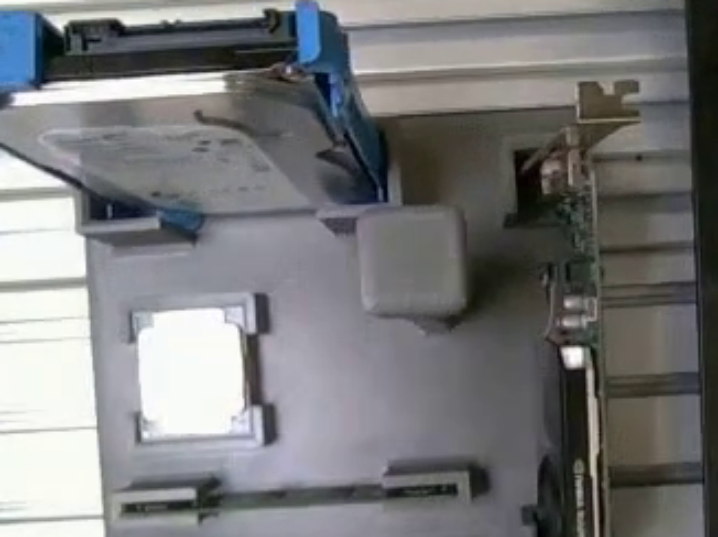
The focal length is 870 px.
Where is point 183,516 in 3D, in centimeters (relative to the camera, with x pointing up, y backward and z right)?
(-10.0, -35.3, -7.0)

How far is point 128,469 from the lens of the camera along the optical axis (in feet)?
1.243

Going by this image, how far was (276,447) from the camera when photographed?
371 mm

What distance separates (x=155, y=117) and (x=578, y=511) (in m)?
0.181

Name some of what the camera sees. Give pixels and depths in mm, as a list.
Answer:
- ram (305, 496): 365 mm
- square silver processor chip (194, 373): 366 mm
- hard drive (188, 148): 285 mm
- grey tray (311, 386): 372 mm
- green expansion card (573, 346): 290 mm

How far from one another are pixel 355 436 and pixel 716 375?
0.504ft

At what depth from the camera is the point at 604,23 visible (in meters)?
0.380

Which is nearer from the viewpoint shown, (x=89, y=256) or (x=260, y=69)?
(x=260, y=69)

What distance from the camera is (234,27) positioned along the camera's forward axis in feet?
0.770

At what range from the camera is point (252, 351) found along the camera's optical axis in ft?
1.234

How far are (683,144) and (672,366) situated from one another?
3.83 inches

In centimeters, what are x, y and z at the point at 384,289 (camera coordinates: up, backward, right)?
(-0.6, -23.3, 0.7)

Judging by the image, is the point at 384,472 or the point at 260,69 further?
the point at 384,472

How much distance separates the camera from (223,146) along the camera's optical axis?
0.928 ft

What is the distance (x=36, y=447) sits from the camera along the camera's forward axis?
0.395 metres

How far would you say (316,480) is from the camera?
14.45 inches

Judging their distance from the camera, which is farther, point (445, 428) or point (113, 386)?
point (113, 386)

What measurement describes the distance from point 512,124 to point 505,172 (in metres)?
0.047
